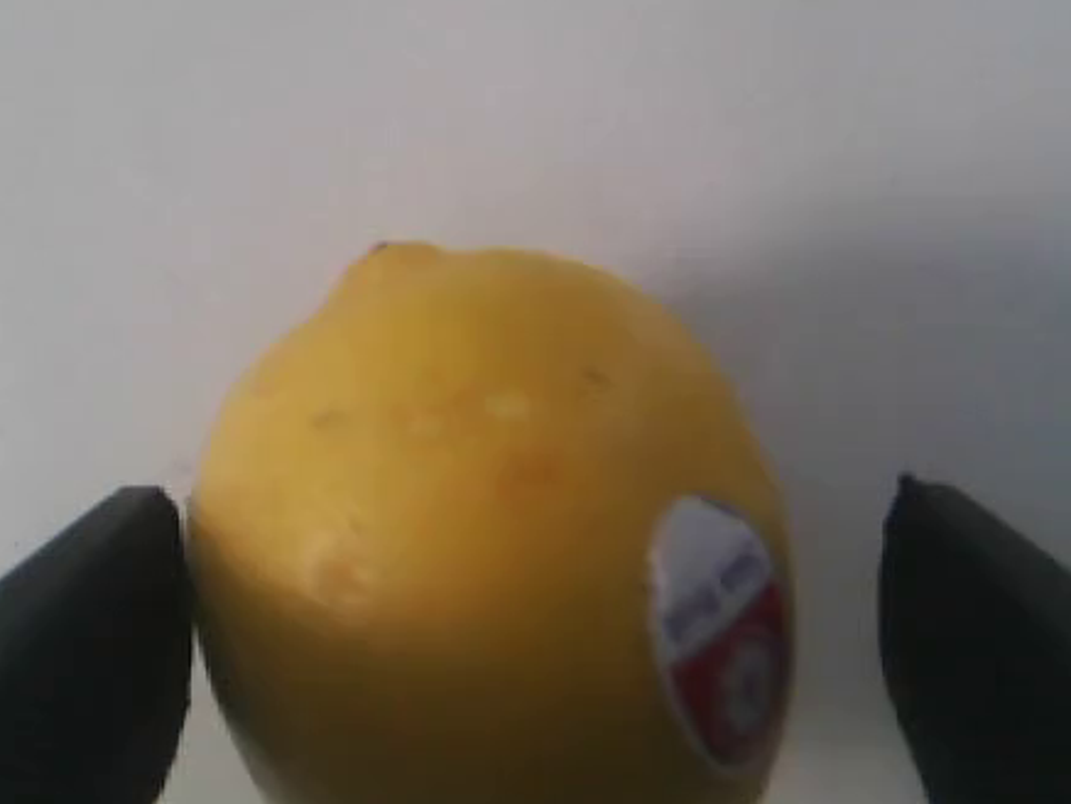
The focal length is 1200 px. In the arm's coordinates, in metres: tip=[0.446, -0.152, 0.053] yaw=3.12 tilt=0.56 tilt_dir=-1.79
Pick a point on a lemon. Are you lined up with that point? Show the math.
Lemon: at (476, 572)
Where the gripper would land: (539, 571)
Error right in the picture ≈ -0.009 m
Error up in the picture ≈ 0.002 m
Picture right, in the arm's axes = (cos(yaw), sin(yaw)) = (cos(3.12), sin(3.12)) = (-1.000, 0.022)
Picture up, in the arm's axes = (-sin(yaw), cos(yaw)) = (-0.022, -1.000)
Move = error right × picture right + error up × picture up = -0.009 × (-1.000, 0.022) + 0.002 × (-0.022, -1.000) = (0.009, -0.002) m
New position = tip + move = (0.446, -0.152) + (0.009, -0.002) = (0.455, -0.154) m
Distance to move = √(0.009² + (-0.002)²) = 0.009 m
Lined up (within 0.02 m)? 0.009 < 0.02, so yes
